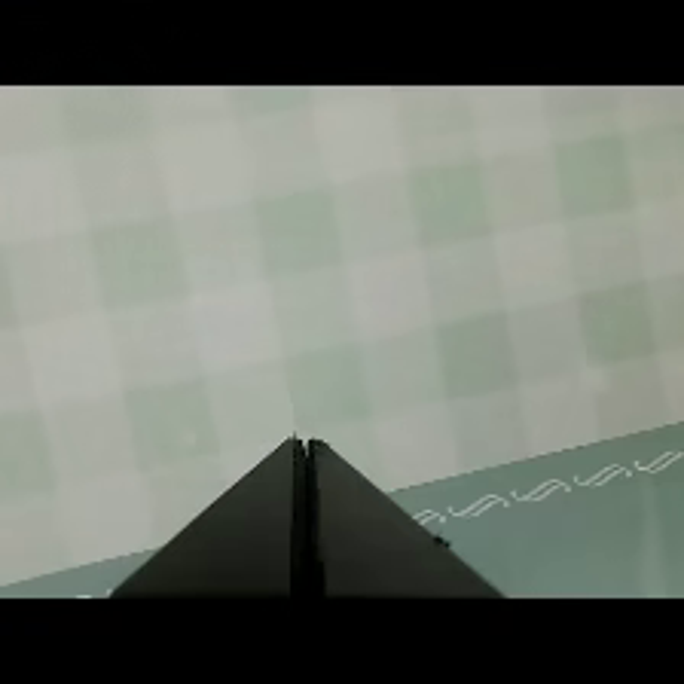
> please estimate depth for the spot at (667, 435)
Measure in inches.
approx. 15.6 in
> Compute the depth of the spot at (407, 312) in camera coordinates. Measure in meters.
approx. 0.371 m
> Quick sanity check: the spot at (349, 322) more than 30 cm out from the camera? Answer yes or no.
yes
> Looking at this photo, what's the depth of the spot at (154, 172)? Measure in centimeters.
approx. 35.0 cm
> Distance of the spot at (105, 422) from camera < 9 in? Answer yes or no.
no
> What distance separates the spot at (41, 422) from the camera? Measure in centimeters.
approx. 34.9 cm
